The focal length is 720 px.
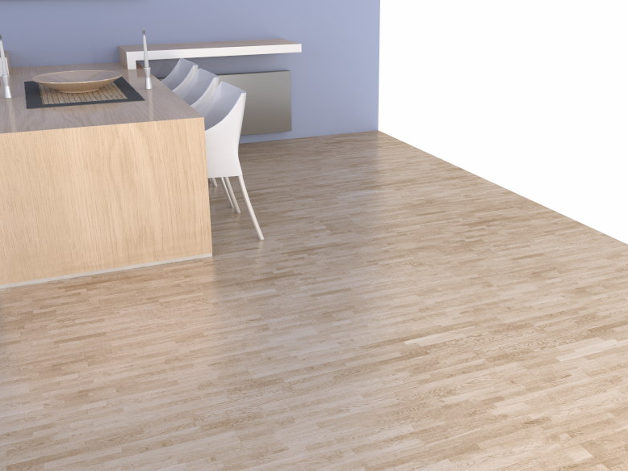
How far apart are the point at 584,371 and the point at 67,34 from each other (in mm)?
4310

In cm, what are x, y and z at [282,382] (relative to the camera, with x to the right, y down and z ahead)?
(-11, 52, 257)

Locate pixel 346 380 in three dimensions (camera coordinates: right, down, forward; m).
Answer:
(0.12, 0.52, 2.57)

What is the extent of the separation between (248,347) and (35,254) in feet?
4.00

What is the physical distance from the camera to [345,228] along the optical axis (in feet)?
13.2

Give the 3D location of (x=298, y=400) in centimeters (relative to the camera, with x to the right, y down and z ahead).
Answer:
(-5, 56, 246)

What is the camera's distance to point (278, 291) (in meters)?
3.27

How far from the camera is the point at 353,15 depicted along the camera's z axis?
5.96m

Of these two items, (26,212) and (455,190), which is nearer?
(26,212)

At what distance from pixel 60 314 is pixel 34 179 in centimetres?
63

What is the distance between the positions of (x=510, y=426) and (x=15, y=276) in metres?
2.30

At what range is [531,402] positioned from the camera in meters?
2.42

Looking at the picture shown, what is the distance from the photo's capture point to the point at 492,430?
2285 millimetres

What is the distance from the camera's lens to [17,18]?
16.7 feet

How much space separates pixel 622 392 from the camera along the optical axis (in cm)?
247

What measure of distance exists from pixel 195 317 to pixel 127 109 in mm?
1216

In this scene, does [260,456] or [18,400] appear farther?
[18,400]

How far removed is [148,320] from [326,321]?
2.44 ft

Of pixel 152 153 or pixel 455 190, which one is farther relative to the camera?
pixel 455 190

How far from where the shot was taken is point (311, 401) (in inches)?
96.7

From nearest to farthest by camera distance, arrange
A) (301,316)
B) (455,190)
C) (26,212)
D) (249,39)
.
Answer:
(301,316) < (26,212) < (455,190) < (249,39)

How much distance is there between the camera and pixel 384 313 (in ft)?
9.99

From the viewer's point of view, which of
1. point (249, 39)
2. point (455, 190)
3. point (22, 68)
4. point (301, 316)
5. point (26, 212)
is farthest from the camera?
point (249, 39)
